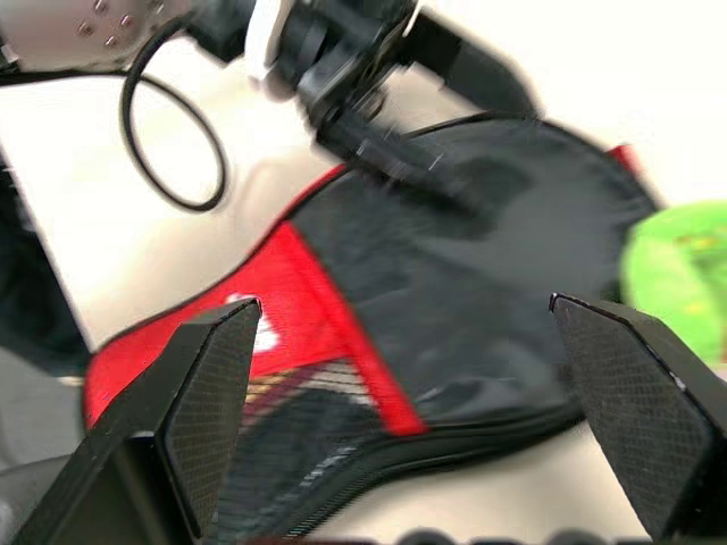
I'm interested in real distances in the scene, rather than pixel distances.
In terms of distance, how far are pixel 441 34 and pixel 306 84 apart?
0.242ft

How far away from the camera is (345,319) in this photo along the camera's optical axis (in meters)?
0.202

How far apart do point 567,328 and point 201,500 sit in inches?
3.19

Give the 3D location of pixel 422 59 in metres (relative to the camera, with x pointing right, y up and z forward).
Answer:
(0.031, 0.103, 0.214)

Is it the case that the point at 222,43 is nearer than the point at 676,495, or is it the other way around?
the point at 676,495

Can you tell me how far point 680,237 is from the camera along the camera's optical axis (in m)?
0.186

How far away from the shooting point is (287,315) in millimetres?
208

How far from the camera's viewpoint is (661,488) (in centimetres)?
6.7

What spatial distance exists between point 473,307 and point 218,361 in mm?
138

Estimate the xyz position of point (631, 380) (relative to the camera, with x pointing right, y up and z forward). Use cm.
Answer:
(4.6, -1.8, 7.5)

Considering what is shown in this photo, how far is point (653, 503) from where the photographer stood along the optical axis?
0.069 metres

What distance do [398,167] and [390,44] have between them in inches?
2.12

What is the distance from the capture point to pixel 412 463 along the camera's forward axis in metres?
0.177

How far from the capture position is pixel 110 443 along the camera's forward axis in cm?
5.7

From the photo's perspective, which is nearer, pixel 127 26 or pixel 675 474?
pixel 675 474

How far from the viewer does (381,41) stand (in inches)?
7.09

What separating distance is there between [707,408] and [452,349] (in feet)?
0.424

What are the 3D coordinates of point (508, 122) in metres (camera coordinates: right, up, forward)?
(0.080, 0.080, 0.237)

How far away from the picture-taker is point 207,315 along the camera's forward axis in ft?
0.285

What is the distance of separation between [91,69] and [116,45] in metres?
0.024
